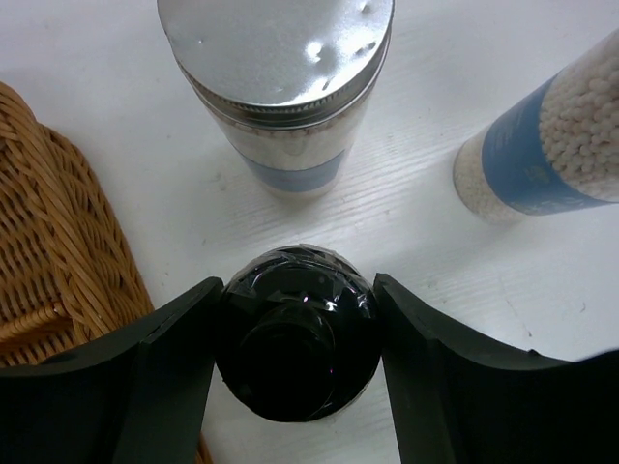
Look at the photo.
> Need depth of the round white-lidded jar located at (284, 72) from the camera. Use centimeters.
8.9 cm.
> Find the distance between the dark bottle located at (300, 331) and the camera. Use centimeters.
9.5 cm.
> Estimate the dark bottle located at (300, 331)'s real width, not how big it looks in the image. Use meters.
0.051 m.
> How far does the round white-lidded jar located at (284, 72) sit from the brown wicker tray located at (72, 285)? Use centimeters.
14.5 cm.
